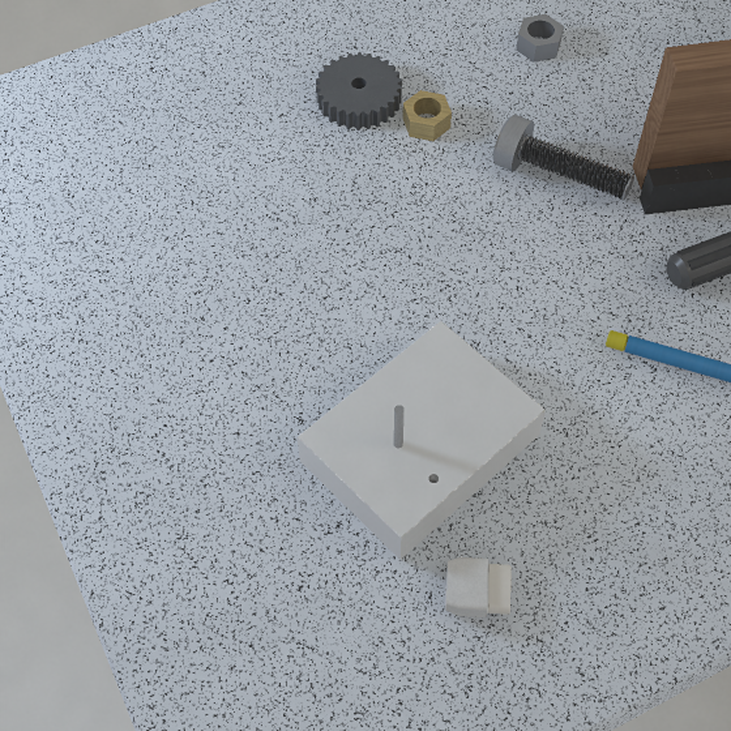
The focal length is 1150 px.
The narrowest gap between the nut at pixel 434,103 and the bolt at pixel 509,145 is 36 millimetres.
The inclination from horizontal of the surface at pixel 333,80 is 0 degrees.
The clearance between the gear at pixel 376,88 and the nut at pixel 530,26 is 80 millimetres.
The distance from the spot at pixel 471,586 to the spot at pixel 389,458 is 71 millimetres.
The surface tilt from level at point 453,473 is 0 degrees.
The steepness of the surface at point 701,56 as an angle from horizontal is 0 degrees.
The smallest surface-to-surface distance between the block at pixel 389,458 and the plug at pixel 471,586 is 18 millimetres.
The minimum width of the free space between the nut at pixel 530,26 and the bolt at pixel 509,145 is 66 millimetres.
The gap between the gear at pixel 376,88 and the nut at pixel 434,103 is 5 millimetres.
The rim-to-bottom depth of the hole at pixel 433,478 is 6 millimetres.
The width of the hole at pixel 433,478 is 5 millimetres.
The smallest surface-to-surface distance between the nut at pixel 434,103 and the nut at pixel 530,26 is 69 millimetres.
